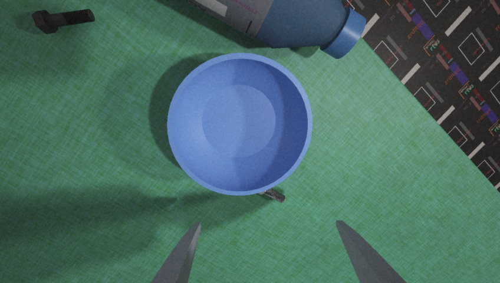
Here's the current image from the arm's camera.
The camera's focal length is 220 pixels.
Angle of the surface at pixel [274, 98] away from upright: 51°
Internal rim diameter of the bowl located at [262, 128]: 3.8 inches
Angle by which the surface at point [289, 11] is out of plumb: 60°
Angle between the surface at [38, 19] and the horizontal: 0°
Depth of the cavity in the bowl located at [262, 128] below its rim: 1.1 inches
